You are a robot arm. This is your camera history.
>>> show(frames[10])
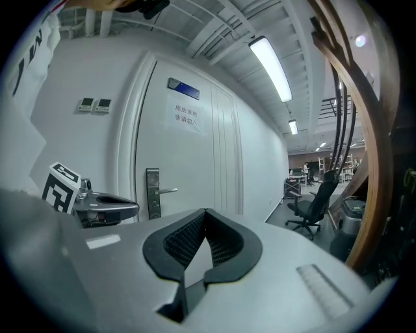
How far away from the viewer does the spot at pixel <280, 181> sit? 233.8 centimeters
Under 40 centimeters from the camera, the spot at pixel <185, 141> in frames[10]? no
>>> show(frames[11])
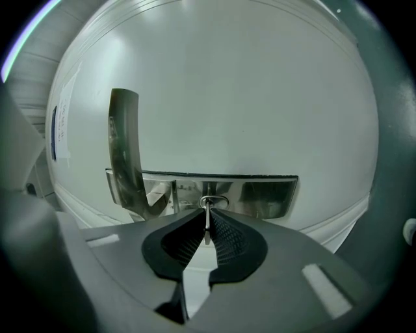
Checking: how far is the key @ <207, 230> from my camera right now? 9.8 centimeters
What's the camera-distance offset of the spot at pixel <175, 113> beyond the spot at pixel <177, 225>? 3.3 centimeters
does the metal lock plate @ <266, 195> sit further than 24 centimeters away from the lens no
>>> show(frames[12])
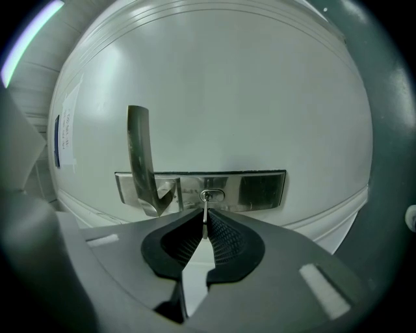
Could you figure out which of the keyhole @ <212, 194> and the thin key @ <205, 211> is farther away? the keyhole
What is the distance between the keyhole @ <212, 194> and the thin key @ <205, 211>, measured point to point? 4.3 centimeters
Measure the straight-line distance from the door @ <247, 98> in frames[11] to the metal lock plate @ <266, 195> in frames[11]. 13.1 centimeters
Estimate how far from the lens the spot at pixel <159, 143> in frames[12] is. 13.6 centimeters
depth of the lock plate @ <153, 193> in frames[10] 48.1 centimeters
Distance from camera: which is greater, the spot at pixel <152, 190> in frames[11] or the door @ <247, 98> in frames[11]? the spot at pixel <152, 190> in frames[11]
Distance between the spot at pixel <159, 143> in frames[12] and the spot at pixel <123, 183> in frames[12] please 10.5 centimeters
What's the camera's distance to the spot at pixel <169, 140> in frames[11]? 11.0 centimeters
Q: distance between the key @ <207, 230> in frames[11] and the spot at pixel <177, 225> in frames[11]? 4.5 centimeters
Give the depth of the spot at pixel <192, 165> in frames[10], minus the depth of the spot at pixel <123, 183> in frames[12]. 51.7 centimeters
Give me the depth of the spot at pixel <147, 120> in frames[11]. 10.5 centimeters
